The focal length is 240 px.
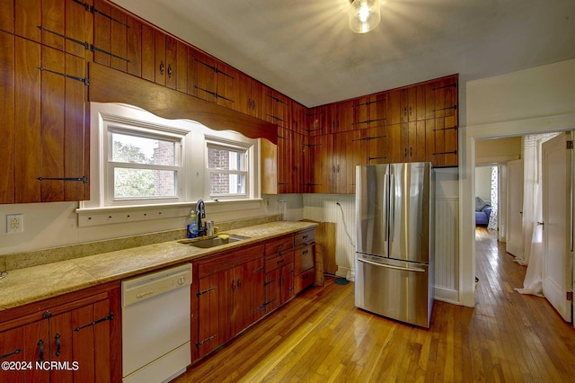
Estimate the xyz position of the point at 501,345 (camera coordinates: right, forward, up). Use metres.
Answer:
(2.01, 2.21, -1.45)

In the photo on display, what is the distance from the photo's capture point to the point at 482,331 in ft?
7.98

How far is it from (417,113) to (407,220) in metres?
1.46

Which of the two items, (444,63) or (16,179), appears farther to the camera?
(444,63)

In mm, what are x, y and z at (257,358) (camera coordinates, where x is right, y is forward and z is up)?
(-264, 2062, -1460)

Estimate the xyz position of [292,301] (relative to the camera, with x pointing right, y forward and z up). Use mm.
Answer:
(65, 3080, -1440)

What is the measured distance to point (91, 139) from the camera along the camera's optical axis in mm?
1864

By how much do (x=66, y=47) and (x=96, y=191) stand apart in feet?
3.35

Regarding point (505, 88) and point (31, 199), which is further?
point (505, 88)

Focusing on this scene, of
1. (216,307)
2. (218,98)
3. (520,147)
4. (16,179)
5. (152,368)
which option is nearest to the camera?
(16,179)

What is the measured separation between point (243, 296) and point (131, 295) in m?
1.05

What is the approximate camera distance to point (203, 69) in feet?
7.70

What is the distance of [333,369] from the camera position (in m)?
1.94

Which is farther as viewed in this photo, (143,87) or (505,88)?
(505,88)

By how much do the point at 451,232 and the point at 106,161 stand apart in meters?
3.89

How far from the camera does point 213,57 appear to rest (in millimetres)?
2418

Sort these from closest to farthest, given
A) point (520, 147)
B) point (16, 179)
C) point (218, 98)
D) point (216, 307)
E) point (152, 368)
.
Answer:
1. point (16, 179)
2. point (152, 368)
3. point (216, 307)
4. point (218, 98)
5. point (520, 147)

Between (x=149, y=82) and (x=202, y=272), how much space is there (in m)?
1.64

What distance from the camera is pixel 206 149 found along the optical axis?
2.73 metres

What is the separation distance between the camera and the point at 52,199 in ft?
4.85

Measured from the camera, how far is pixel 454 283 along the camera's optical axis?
119 inches

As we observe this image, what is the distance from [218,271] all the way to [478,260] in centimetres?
521

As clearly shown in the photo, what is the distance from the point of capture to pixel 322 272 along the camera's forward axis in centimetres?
359
